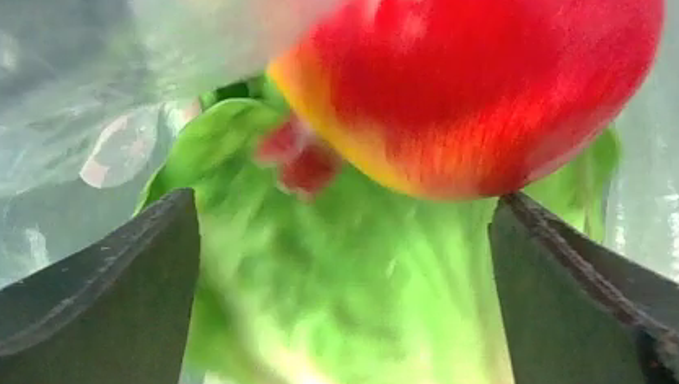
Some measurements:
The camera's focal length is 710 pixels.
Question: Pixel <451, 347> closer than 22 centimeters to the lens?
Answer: Yes

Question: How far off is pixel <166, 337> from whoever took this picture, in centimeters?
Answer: Looks like 12.5 centimeters.

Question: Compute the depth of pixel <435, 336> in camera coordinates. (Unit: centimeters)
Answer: It's roughly 16.5 centimeters from the lens.

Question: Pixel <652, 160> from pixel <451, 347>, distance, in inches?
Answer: It comes to 6.1 inches.

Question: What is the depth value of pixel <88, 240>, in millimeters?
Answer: The camera is 300 millimeters from pixel <88, 240>.

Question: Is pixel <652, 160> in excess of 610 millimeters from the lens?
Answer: No

